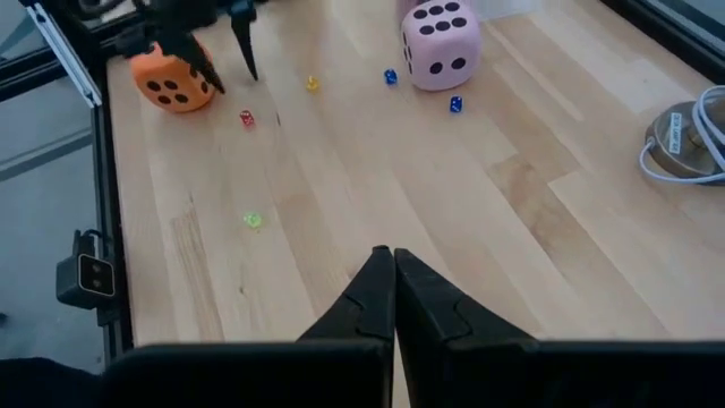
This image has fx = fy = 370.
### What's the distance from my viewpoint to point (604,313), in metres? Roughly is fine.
About 0.33 metres

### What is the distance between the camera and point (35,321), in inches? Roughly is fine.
About 52 inches

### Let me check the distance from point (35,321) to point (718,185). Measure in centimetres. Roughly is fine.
About 188 centimetres

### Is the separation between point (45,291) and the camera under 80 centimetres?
No

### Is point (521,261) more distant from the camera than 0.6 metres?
No

